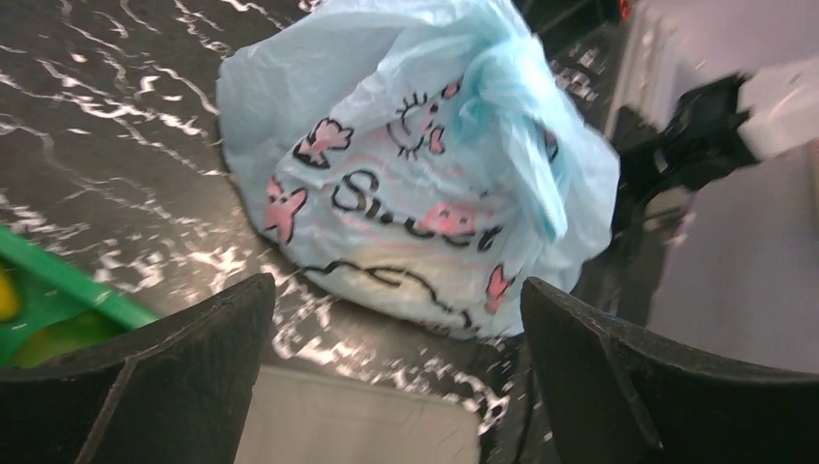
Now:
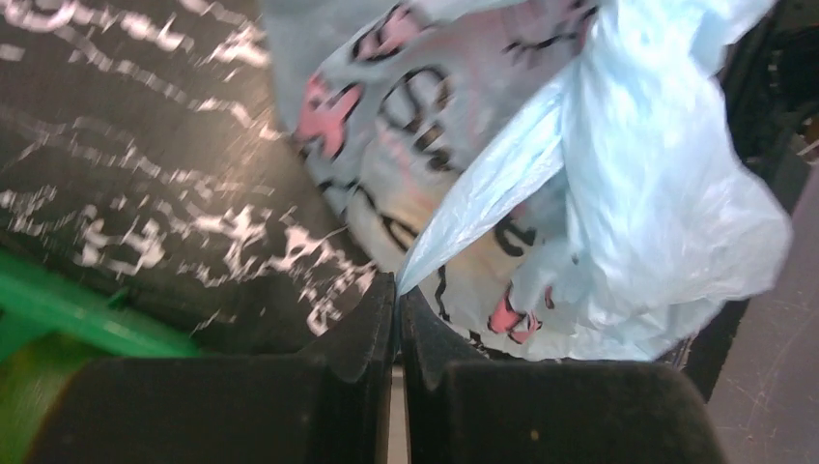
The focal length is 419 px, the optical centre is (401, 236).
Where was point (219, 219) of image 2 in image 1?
[210, 254]
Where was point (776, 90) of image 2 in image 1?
[626, 187]
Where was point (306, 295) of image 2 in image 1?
[273, 320]
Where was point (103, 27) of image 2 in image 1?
[148, 119]
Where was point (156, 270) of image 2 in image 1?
[154, 290]
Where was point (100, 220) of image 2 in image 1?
[117, 250]
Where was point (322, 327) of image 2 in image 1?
[286, 347]
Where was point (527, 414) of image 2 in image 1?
on the gripper
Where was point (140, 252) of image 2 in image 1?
[143, 275]
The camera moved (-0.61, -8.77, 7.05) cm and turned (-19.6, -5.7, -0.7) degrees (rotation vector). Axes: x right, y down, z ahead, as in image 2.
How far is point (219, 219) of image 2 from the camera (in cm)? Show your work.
In image 1: (210, 254)
Lens distortion: small
Without the rotation = (210, 254) rotated by (19.6, 5.7, 0.7) degrees = (252, 107)
Parallax in y = 107 - 219 = -112 px
Pixels from centre = 107 - 236 = -129 px
Depth = (focal length * move down - pixels from centre * move ahead) / parallax = (419 * (-8.77) - (-129) * 7.05) / (-112) = (-3674.63 - (-909.45)) / (-112) = -2765.18 / (-112) = 24.7 cm
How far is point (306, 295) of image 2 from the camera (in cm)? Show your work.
In image 1: (273, 320)
Lens distortion: small
Without the rotation = (273, 320) rotated by (19.6, 5.7, 0.7) degrees = (318, 173)
Parallax in y = 173 - 295 = -122 px
Pixels from centre = 173 - 236 = -63 px
Depth = (focal length * move down - pixels from centre * move ahead) / parallax = (419 * (-8.77) - (-63) * 7.05) / (-122) = (-3674.63 - (-444.15)) / (-122) = -3230.48 / (-122) = 26.5 cm
